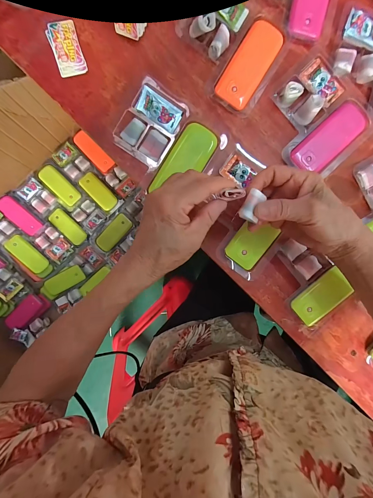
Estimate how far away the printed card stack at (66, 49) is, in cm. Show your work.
Opposite edges: (57, 21), (74, 76)
Real size across the line of sight ≈ 6.9 cm
Size in pixels = √((74 − 57)² + (76 − 21)²) = 58 px
Focal length ≈ 240 px
Depth = focal length × real size / size in pixels = 240 × 6.9 / 58 = 28.6 cm
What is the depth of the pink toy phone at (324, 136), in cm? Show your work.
Opposite edges: (298, 168), (361, 109)
Real size across the line of sight ≈ 11.2 cm
Size in pixels = √((361 − 298)² + (168 − 109)²) = 86 px
Depth = focal length × real size / size in pixels = 240 × 11.2 / 86 = 31.3 cm
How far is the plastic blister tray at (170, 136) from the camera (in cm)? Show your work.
Opposite edges: (133, 98), (204, 169)
Real size across the line of sight ≈ 12.2 cm
Size in pixels = √((204 − 133)² + (169 − 98)²) = 100 px
Depth = focal length × real size / size in pixels = 240 × 12.2 / 100 = 29.3 cm
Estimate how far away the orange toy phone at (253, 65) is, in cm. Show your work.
Opposite edges: (273, 25), (225, 103)
Real size across the line of sight ≈ 11.4 cm
Size in pixels = √((273 − 225)² + (103 − 25)²) = 92 px
Depth = focal length × real size / size in pixels = 240 × 11.4 / 92 = 29.7 cm
